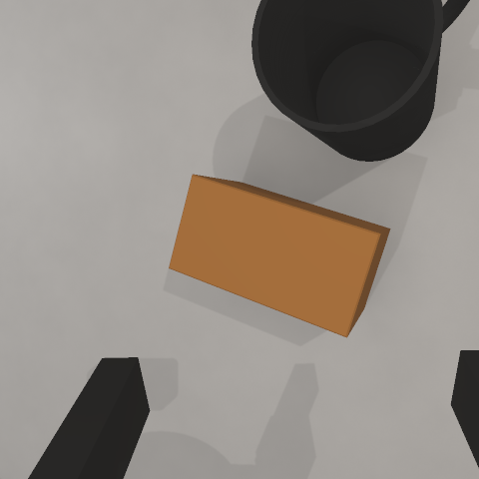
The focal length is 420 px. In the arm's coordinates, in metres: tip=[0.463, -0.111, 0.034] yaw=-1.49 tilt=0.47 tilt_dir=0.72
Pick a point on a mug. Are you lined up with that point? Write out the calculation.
Mug: at (353, 68)
Going straight down, the gripper lands at: (348, 315)
Error right in the image: about -0.005 m
Error up in the image: about 0.144 m
Image right, in the arm's axes = (cos(yaw), sin(yaw)) = (cos(-1.49), sin(-1.49)) = (0.081, -0.997)
Image up, in the arm's axes = (-sin(yaw), cos(yaw)) = (0.997, 0.081)
Move = error right * image right + error up * image up = -0.005 * (0.081, -0.997) + 0.144 * (0.997, 0.081) = (0.143, 0.017) m
New position = tip + move = (0.463, -0.111) + (0.143, 0.017) = (0.606, -0.094) m
Distance to move = sqrt(0.143^2 + 0.017^2) = 0.144 m
Lined up (within 0.02 m)? 0.144 >= 0.02, so no
